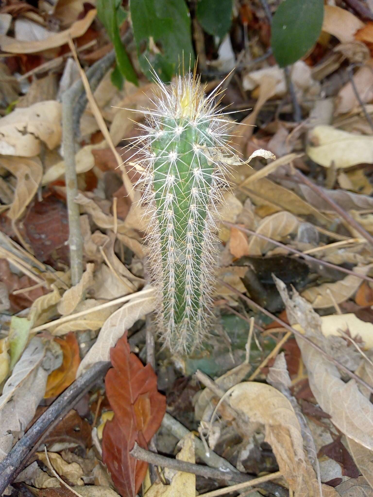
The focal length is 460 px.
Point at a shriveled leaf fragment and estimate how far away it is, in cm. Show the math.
Location: (118, 327)
Edge pixels: (76, 376), (152, 290)
Span in pixels = √((152 - 76)² + (376 - 290)²) = 115 px
Physical span ≈ 6.4 cm
Distance = focal length × physical span / span in pixels = 460 × 6.4 / 115 = 25.6 cm
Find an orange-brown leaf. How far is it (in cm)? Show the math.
Location: (65, 368)
Edge pixels: (54, 396), (74, 333)
Span in pixels = √((74 - 54)² + (396 - 333)²) = 66 px
Physical span ≈ 3.7 cm
Distance = focal length × physical span / span in pixels = 460 × 3.7 / 66 = 25.8 cm
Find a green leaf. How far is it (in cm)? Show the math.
Location: (18, 337)
Edge pixels: (12, 368), (22, 317)
Span in pixels = √((22 - 12)² + (368 - 317)²) = 52 px
Physical span ≈ 2.8 cm
Distance = focal length × physical span / span in pixels = 460 × 2.8 / 52 = 24.8 cm
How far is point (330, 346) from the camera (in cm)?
25.4
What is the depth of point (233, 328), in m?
0.281
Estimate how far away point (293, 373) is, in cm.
26.0
